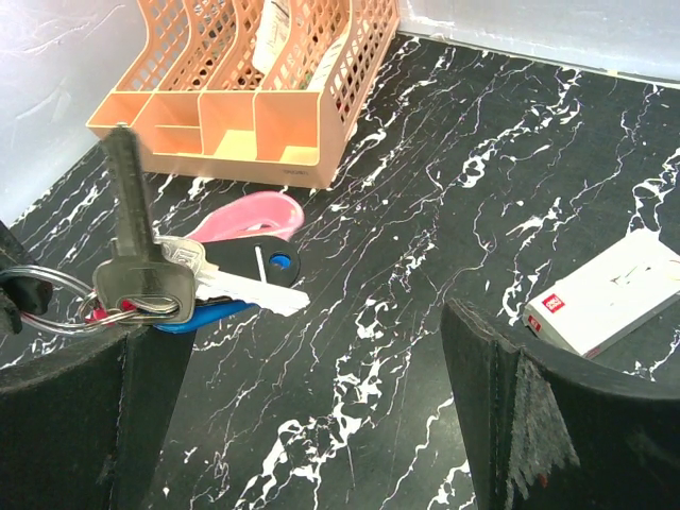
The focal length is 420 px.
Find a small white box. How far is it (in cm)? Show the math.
Position in the image: (593, 307)
Edge pixels: (584, 264), (629, 331)
Span in the image = √((629 − 584)² + (331 − 264)²) = 81 px
True span ≈ 5.7 cm
Distance from the camera = focal length × true span ÷ span in the image = 420 × 5.7 ÷ 81 = 29.6 cm
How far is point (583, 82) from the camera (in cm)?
46.1
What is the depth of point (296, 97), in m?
0.453
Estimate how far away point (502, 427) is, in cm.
9.7
